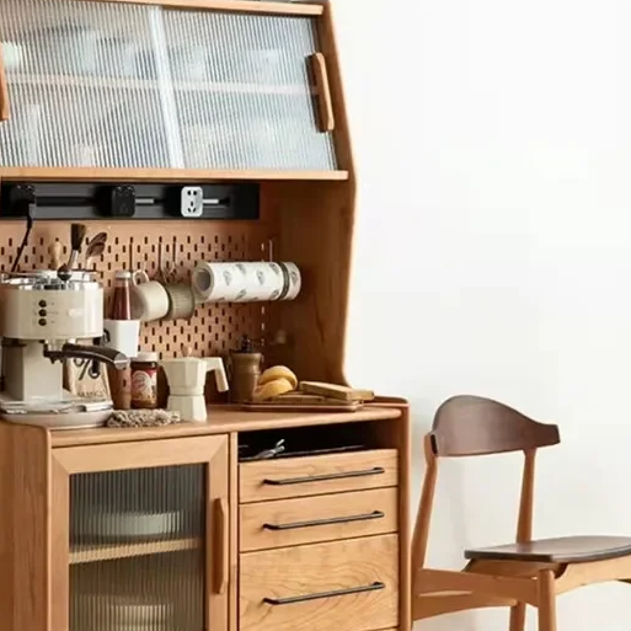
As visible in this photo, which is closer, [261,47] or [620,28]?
[261,47]

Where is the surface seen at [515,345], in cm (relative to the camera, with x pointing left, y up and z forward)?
(-54, -8, 508)

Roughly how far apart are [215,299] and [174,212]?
0.71ft

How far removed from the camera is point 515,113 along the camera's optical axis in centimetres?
505

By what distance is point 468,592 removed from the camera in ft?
14.8

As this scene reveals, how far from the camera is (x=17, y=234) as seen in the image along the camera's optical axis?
4.06 m

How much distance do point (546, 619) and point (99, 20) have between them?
66.1 inches

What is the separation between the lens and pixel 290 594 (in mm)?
4015

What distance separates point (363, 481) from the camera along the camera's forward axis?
4147 millimetres

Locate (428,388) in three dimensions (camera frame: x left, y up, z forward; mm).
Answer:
(-290, -186, 4872)

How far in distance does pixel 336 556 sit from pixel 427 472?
0.64 m

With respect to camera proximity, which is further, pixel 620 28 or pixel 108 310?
pixel 620 28

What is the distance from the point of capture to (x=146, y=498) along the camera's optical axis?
12.5 ft

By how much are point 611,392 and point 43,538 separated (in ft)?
7.15

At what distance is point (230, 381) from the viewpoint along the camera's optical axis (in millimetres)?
4370

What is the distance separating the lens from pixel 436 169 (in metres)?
4.86

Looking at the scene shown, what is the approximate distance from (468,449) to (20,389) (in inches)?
53.3

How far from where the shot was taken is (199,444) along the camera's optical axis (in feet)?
12.7

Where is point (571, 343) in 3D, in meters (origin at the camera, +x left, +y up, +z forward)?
(-0.70, -0.08, 5.21)

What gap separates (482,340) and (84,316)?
151 cm

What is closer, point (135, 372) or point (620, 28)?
point (135, 372)
